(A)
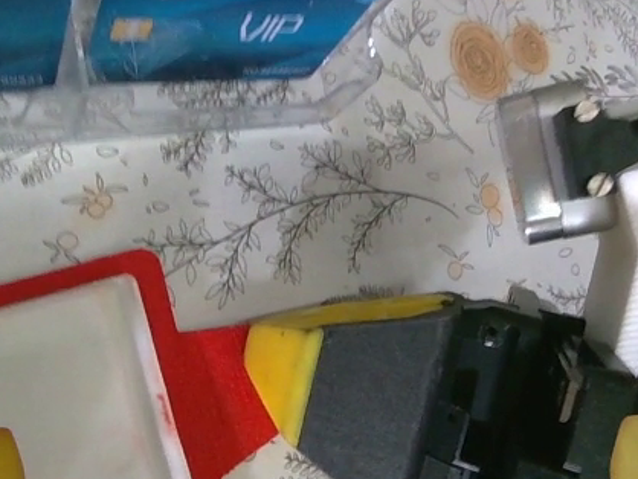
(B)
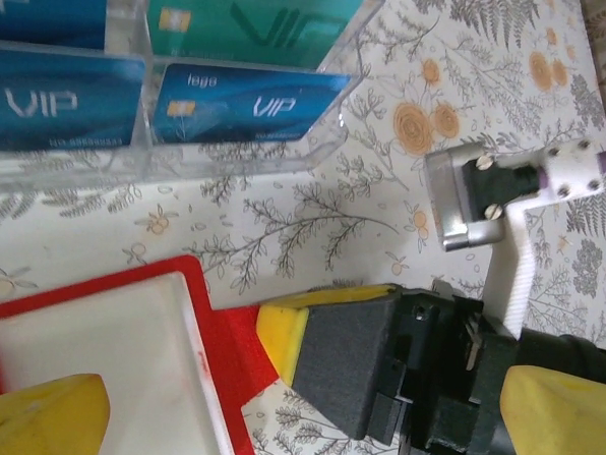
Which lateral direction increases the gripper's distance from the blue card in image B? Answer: right
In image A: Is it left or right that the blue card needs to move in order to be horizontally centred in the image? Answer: right
